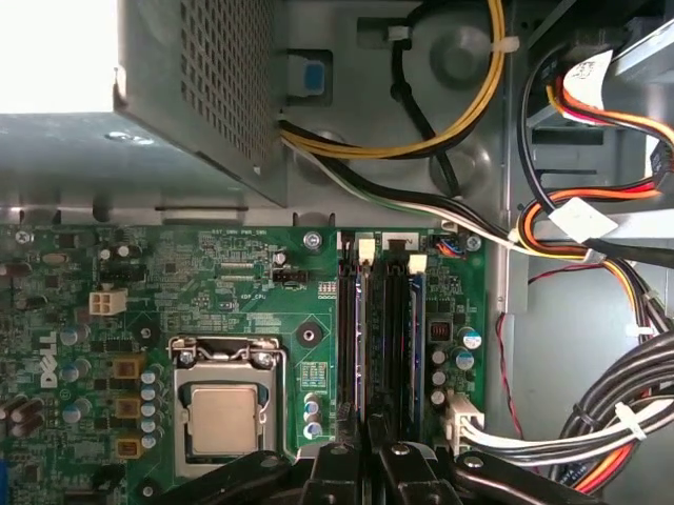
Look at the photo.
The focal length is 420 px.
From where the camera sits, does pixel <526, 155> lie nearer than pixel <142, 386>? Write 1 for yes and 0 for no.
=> 1
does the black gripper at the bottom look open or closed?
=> it looks closed
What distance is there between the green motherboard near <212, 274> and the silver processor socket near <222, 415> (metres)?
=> 0.064 m
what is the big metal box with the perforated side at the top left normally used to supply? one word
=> power
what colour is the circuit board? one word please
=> green
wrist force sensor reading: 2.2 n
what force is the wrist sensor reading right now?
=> 2.2 n
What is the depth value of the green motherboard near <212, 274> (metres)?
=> 0.191 m
